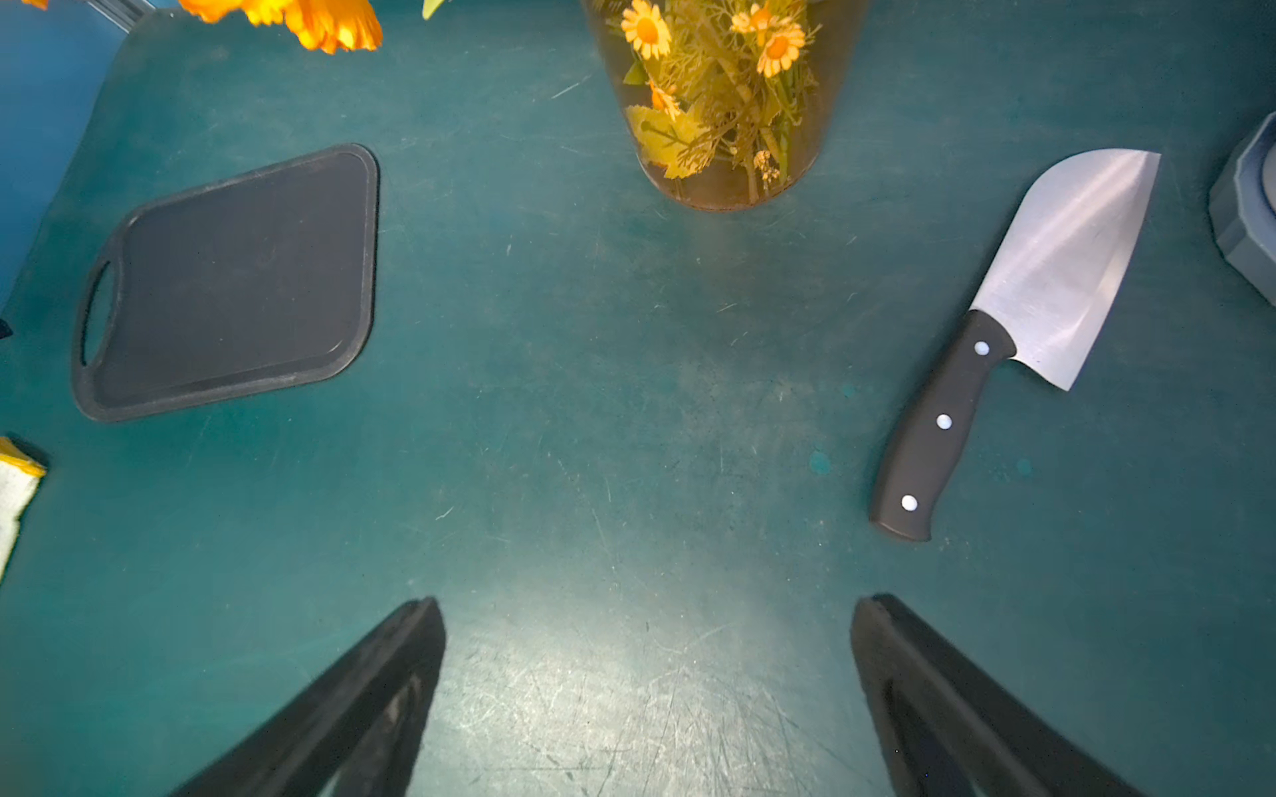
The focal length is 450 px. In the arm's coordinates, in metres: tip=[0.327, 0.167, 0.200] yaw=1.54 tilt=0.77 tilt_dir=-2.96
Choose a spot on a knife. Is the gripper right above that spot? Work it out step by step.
Knife: pixel (1043, 300)
Where the gripper would land: (704, 568)
Gap right in the image ~ 0.208 m
Gap up in the image ~ 0.147 m
Image right, in the arm's axes = (cos(yaw), sin(yaw)) = (cos(1.54), sin(1.54)) = (0.031, 1.000)
Image up, in the arm's axes = (-sin(yaw), cos(yaw)) = (-1.000, 0.031)
Move = gap right * image right + gap up * image up = 0.208 * (0.031, 1.000) + 0.147 * (-1.000, 0.031) = (-0.141, 0.213) m
Target = tip + move = (0.327, 0.167) + (-0.141, 0.213) = (0.186, 0.380) m
Distance to move = sqrt((-0.141)**2 + 0.213**2) = 0.255 m
Lined up (within 0.02 m)? 0.255 >= 0.02, so no
